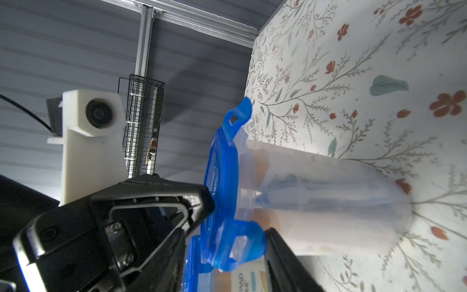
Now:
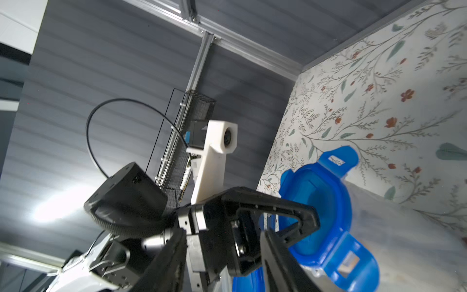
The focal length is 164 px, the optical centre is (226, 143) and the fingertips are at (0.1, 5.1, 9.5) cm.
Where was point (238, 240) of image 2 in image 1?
[122, 248]
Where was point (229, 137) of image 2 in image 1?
[106, 113]
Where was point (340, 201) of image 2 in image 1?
[228, 169]
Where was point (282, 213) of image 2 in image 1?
[166, 202]
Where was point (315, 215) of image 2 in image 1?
[205, 197]
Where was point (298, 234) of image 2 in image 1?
[187, 224]
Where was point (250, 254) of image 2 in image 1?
[137, 263]
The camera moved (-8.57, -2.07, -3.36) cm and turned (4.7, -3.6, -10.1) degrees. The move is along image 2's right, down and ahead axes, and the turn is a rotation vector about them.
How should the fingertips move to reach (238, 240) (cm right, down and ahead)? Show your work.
In image 1: (122, 248)
Lens distortion: small
With the camera's turn undone = (122, 248) rotated by (-4.7, 3.6, 10.1) degrees = (113, 243)
Parallax in x = 113 - 238 = -125 px
Pixels from centre = 113 - 226 = -113 px
Depth = (focal length · move right - pixels from centre · move ahead) / parallax = (164 · (-8.57) - (-113) · (-3.36)) / (-125) = (-1405.48 - 379.68) / (-125) = -1785.16 / (-125) = 14.3 cm
Right of the camera ≈ 1.1 cm
Down from the camera ≈ 7.9 cm
From the fingertips = (right, down, depth) - fingertips = (1.1, 7.9, 14.3) - (0.1, 5.1, 9.5) = (1.0, 2.8, 4.8) cm
Would closing now pinch that exact spot? no
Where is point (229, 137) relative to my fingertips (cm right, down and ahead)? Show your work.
In image 1: (106, 113)
Lens distortion: small
With the camera's turn undone = (106, 113) rotated by (-4.7, 3.6, 10.1) degrees = (128, 109)
Parallax in x = 128 - 229 = -101 px
Pixels from centre = 128 - 226 = -98 px
Depth = (focal length · move right - pixels from centre · move ahead) / parallax = (164 · (-8.57) - (-98) · (-3.36)) / (-101) = (-1405.48 - 329.28) / (-101) = -1734.76 / (-101) = 17.2 cm
Right of the camera = (x - centre x) · depth / focal length = (229 - 226) · 17.2 / 164 = 0.3 cm
Down from the camera = (y - centre y) · depth / focal length = (137 - 143) · 17.2 / 164 = -0.6 cm
From the fingertips = (right, down, depth) - fingertips = (0.3, -0.6, 17.2) - (0.1, 5.1, 9.5) = (0.2, -5.7, 7.7) cm
Would closing now pinch that exact spot? no
